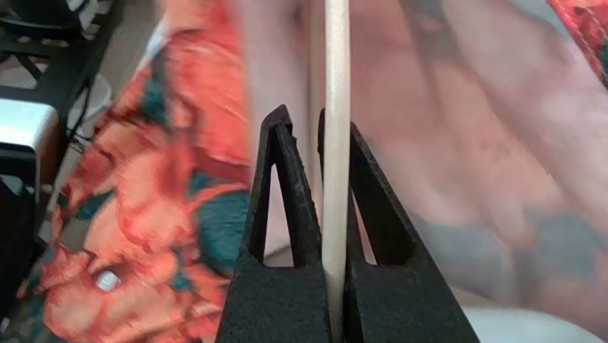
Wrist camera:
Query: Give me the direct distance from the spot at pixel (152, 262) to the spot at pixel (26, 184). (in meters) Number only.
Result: 0.226
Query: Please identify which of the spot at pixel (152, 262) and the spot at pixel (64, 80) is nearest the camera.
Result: spot at pixel (152, 262)
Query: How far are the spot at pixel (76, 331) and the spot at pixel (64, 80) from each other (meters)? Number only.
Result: 0.323
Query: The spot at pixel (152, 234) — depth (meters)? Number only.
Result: 0.323
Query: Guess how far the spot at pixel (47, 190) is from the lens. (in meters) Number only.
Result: 0.465
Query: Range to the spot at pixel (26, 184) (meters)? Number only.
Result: 0.442
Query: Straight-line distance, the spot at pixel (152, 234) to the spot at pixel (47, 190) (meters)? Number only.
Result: 0.214
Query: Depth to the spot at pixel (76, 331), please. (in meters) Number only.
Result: 0.288
